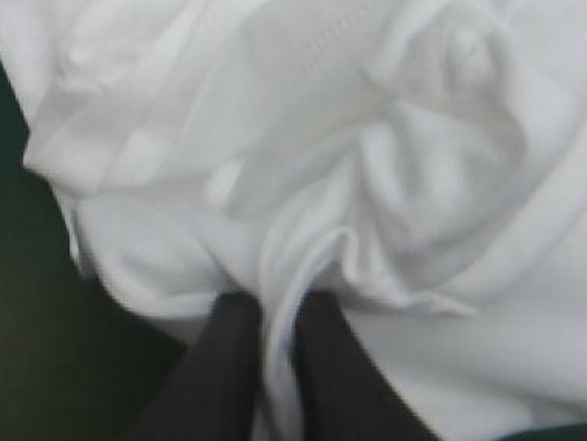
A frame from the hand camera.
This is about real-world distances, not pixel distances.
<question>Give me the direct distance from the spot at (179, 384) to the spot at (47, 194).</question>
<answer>14.5 cm</answer>
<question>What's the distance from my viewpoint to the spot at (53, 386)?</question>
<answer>22.9 cm</answer>
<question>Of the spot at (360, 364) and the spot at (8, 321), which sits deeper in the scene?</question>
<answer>The spot at (8, 321)</answer>
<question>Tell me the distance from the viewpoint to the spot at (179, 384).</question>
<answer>9.0 cm</answer>
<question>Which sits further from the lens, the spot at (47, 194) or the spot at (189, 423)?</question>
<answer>The spot at (47, 194)</answer>
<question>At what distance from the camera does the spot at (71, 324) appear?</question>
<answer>22.7 cm</answer>
